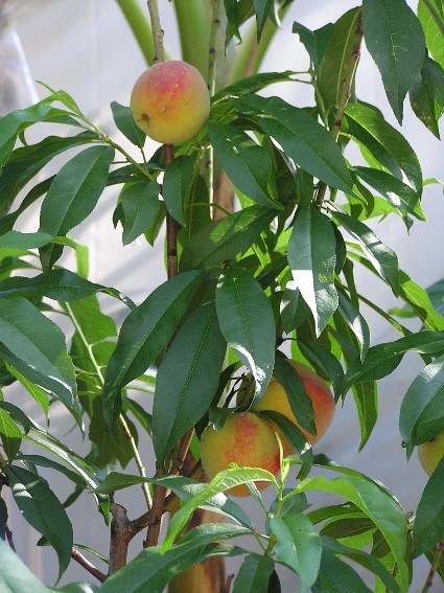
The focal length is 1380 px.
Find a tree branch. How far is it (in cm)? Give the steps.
Pixel: (345, 94)
Endpoints: (318, 205), (361, 15)
Apparent size = √((361 − 318)² + (205 − 15)²) = 195 px
Physical size ≈ 16.3 cm
Depth = focal length × physical size / apparent size = 1380 × 16.3 / 195 = 115.4 cm
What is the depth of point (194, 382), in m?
1.065
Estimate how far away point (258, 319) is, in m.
1.030
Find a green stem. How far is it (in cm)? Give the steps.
Pixel: (121, 416)
Endpoints: (67, 303), (150, 506)
Apparent size = √((150 − 67)² + (506 − 303)²) = 219 px
Physical size ≈ 19.6 cm
Depth = focal length × physical size / apparent size = 1380 × 19.6 / 219 = 123.5 cm
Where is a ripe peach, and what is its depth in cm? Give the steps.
Pixel: (314, 394)
Endpoints: (267, 387), (332, 415)
Apparent size = √((332 − 267)² + (415 − 387)²) = 71 px
Physical size ≈ 5.9 cm
Depth = focal length × physical size / apparent size = 1380 × 5.9 / 71 = 114.7 cm
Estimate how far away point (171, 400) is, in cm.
105.5
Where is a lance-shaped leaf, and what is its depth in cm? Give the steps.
Pixel: (186, 379)
Endpoints: (159, 460), (211, 303)
Apparent size = √((211 − 159)² + (460 − 303)²) = 165 px
Physical size ≈ 12.8 cm
Depth = focal length × physical size / apparent size = 1380 × 12.8 / 165 = 107.1 cm
